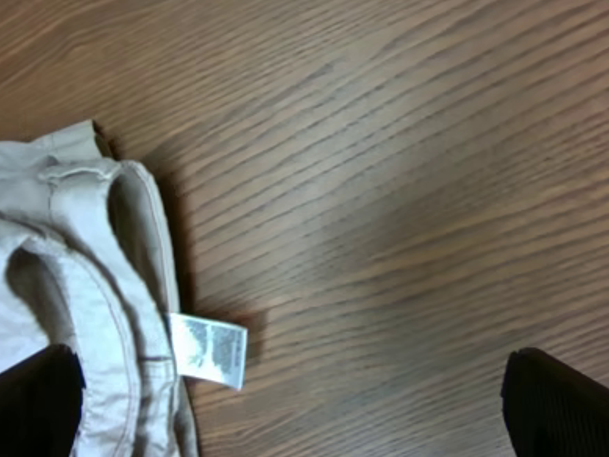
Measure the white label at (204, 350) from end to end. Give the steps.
True size ~ 4.7 cm
Edges: (173, 344), (245, 359)
Size in the image = sqrt((245 - 173)**2 + (359 - 344)**2) = 74 px
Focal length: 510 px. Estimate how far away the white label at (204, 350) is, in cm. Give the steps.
Distance = focal length * true size / size in the image = 510 * 4.7 / 74 = 32.4 cm
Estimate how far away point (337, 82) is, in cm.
31.2
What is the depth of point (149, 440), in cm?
32.3
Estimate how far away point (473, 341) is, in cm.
30.3
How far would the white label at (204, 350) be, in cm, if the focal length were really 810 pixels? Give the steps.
Distance = focal length * true size / size in the image = 810 * 4.7 / 74 = 51.4 cm
